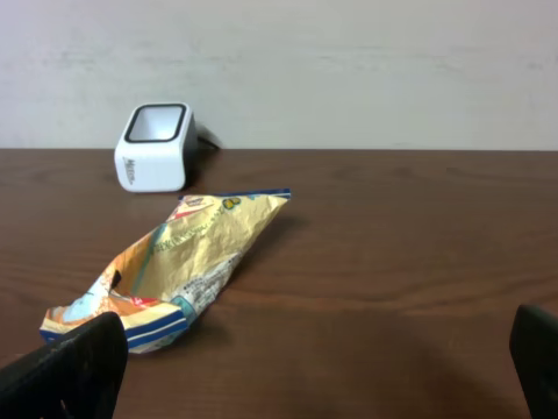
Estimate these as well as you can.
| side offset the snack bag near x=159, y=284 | 0.129 meters left |
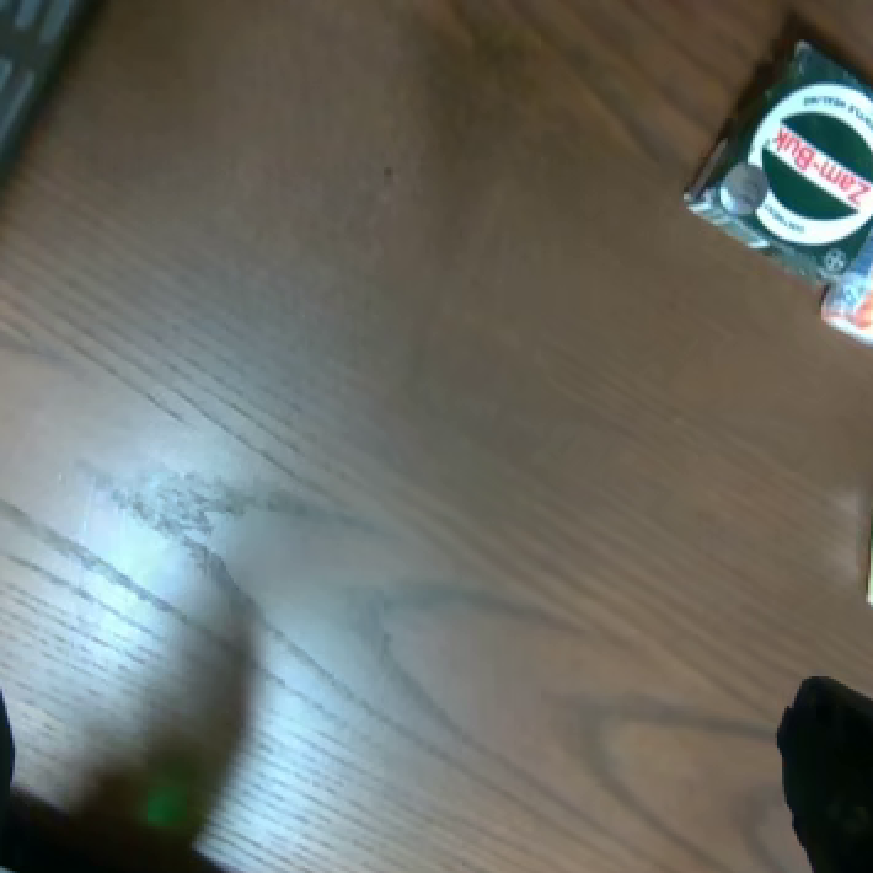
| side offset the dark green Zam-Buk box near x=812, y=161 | 0.153 meters right |
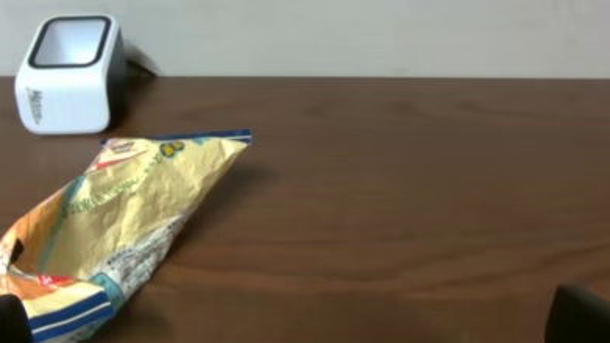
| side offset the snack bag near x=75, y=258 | 0.128 meters left |
